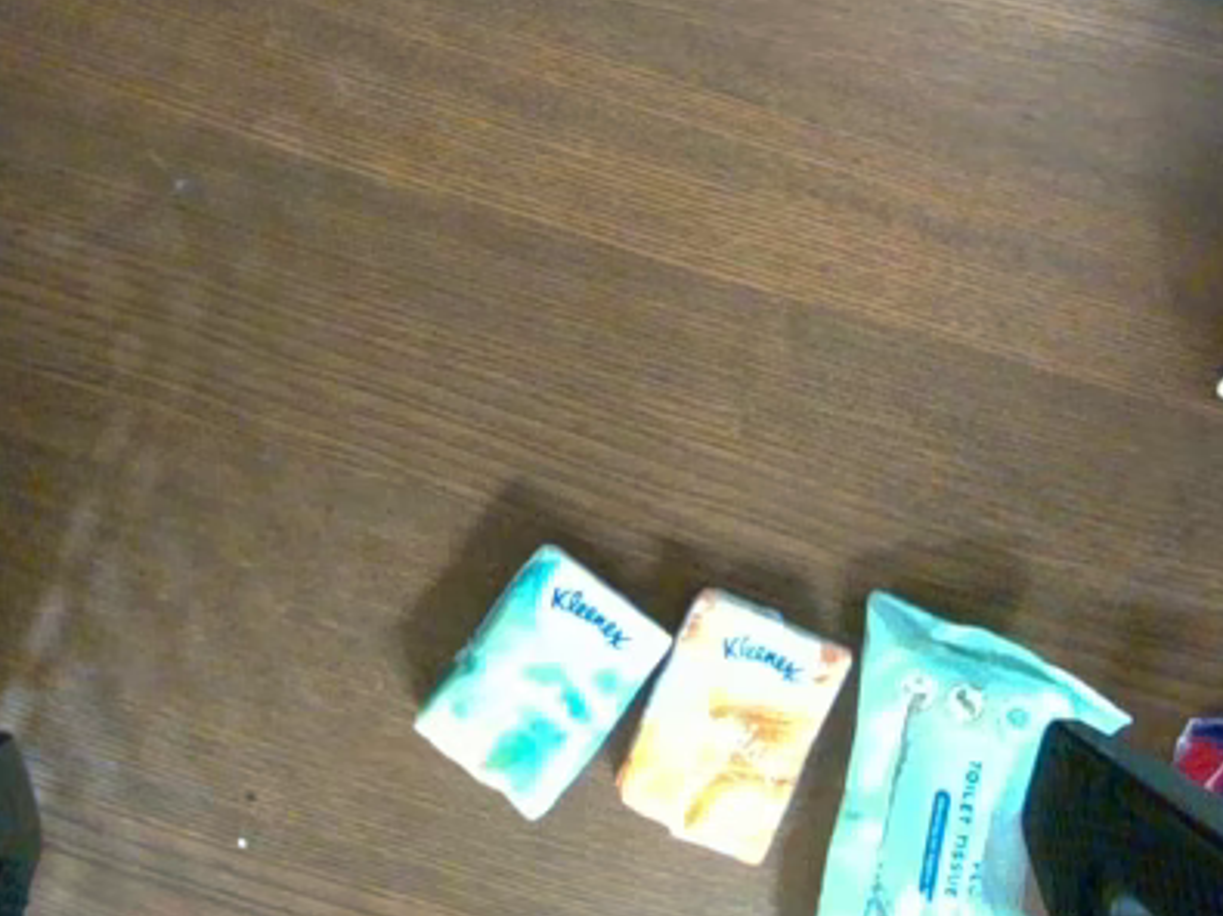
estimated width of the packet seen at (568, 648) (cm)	5
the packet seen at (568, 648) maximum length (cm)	8
